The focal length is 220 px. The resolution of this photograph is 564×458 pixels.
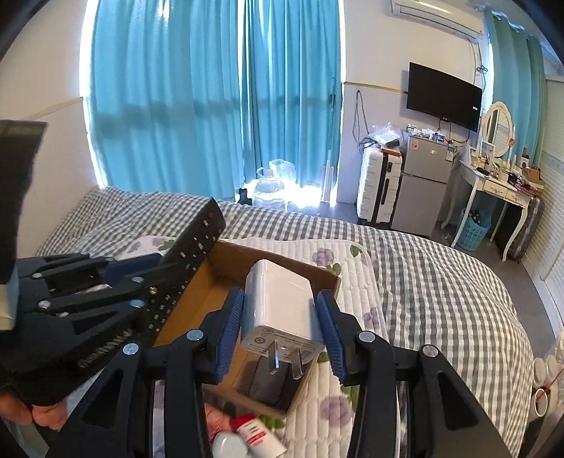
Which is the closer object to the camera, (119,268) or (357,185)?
(119,268)

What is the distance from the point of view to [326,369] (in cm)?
26.2

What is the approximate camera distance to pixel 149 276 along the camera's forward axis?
0.118 meters

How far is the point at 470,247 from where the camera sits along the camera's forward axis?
138.3 centimetres

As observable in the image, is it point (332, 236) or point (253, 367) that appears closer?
point (253, 367)

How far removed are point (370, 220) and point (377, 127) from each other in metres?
0.819

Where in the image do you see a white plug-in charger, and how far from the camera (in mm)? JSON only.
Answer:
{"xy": [278, 304], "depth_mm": 101}

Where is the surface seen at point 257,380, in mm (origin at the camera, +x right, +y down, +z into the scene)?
(-31, 188, 228)

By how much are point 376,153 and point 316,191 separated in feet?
2.920

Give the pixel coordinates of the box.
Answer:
[227,282]

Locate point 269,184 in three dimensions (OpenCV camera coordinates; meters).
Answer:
(-0.092, -0.321, 1.568)

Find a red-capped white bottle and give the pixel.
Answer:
[260, 438]

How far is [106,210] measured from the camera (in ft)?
1.983

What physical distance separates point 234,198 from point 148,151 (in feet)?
3.335

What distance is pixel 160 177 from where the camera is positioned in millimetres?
1220

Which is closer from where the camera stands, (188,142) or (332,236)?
(332,236)

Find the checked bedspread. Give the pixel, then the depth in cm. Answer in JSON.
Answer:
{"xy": [442, 282], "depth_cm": 32.4}

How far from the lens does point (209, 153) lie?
158.0 centimetres

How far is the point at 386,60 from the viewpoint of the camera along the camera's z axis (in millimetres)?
1288

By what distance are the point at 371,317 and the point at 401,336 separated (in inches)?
2.48

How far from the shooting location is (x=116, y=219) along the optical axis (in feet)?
1.693
